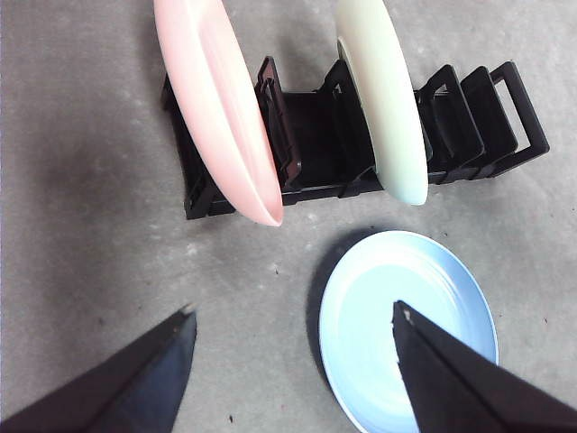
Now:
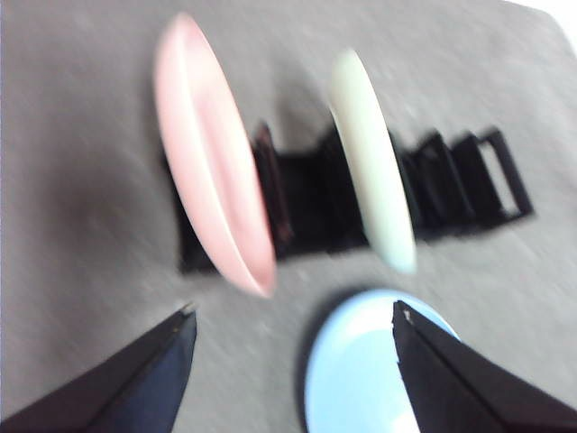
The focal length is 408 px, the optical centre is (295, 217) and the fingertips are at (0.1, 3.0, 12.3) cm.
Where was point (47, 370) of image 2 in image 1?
[57, 307]
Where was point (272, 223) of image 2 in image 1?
[279, 164]
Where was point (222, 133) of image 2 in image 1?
[224, 67]
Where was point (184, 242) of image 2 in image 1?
[190, 183]
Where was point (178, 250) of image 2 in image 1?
[185, 191]
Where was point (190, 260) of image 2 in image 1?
[198, 201]
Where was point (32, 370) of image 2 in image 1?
[42, 307]
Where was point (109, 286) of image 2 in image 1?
[116, 228]
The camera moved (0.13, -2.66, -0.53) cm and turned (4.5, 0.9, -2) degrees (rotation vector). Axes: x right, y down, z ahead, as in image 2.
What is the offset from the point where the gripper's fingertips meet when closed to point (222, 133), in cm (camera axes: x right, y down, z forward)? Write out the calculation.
Same point in image 1: (224, 67)
Lens distortion: small
Corrected for the turn = (224, 67) rotated by (-4.5, -0.9, 2) degrees = (224, 100)
Shift in y = 100 - 133 = -33 px
Pixels from centre = 100 - 217 = -117 px
Depth = (focal length * move down - pixels from centre * move ahead) / shift = (408 * (-2.66) - (-117) * (-0.53)) / (-33) = (-1085.28 - 62.01) / (-33) = -1147.29 / (-33) = 34.8 cm
Right of the camera = (x - centre x) * depth / focal length = (222 - 295) * 34.8 / 408 = -6.2 cm
Down from the camera = (y - centre y) * depth / focal length = (133 - 217) * 34.8 / 408 = -7.2 cm
Offset = (right, down, depth) - fingertips = (-6.2, -7.2, 34.8) - (0.1, 3.0, 12.3) = (-6.3, -10.2, 22.5) cm
Between the fingers? no
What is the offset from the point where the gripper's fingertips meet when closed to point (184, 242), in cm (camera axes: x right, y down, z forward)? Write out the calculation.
Same point in image 1: (190, 183)
Lens distortion: small
Corrected for the turn = (190, 183) rotated by (-4.5, -0.9, 2) degrees = (184, 211)
Shift in y = 211 - 242 = -31 px
Pixels from centre = 211 - 217 = -6 px
Depth = (focal length * move down - pixels from centre * move ahead) / shift = (408 * (-2.66) - (-6) * (-0.53)) / (-31) = (-1085.28 - 3.18) / (-31) = -1088.46 / (-31) = 35.1 cm
Right of the camera = (x - centre x) * depth / focal length = (184 - 295) * 35.1 / 408 = -9.5 cm
Down from the camera = (y - centre y) * depth / focal length = (242 - 217) * 35.1 / 408 = 2.2 cm
Offset = (right, down, depth) - fingertips = (-9.5, 2.2, 35.1) - (0.1, 3.0, 12.3) = (-9.6, -0.8, 22.8) cm
Between the fingers? no
